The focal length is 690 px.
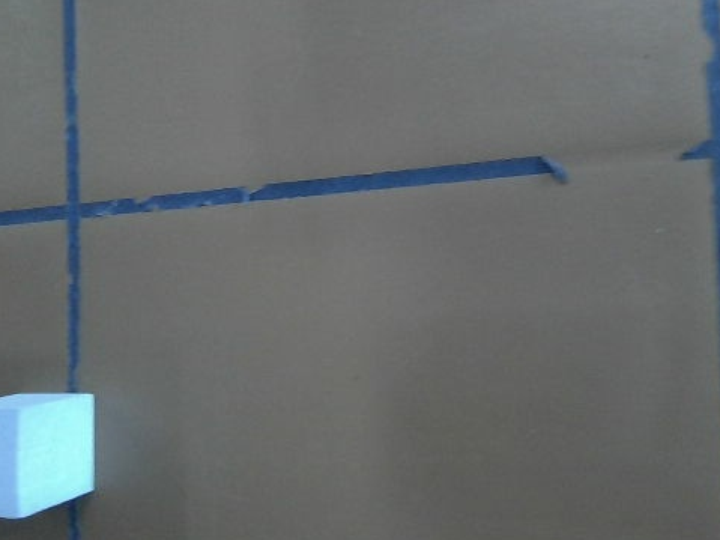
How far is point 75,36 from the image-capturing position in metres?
0.474

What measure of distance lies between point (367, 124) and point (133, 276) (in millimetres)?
180

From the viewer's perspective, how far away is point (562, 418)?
14.40 inches

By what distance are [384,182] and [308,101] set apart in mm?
70

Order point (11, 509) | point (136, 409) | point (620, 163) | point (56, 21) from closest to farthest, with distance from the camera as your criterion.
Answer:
1. point (620, 163)
2. point (11, 509)
3. point (136, 409)
4. point (56, 21)

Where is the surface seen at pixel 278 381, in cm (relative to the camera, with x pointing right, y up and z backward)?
(-4.8, -6.6, -41.8)

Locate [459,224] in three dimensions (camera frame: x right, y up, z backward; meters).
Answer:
(0.056, 0.025, -0.387)

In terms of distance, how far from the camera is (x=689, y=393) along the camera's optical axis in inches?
13.65

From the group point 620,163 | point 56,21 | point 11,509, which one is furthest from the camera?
point 56,21

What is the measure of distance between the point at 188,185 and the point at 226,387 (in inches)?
5.03

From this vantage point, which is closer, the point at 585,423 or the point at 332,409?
the point at 585,423

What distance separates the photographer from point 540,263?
0.372 meters

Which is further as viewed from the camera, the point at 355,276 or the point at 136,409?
the point at 136,409

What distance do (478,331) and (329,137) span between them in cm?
14.4

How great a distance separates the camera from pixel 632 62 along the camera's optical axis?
361 millimetres

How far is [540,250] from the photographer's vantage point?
1.223 ft

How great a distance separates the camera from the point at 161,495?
1.443ft

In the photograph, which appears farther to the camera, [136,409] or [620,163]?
[136,409]

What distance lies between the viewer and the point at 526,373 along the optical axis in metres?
0.373

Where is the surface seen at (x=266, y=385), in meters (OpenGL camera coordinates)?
(-0.055, -0.069, -0.420)

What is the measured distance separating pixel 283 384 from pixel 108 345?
0.123 m

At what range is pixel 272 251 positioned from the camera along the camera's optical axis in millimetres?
423
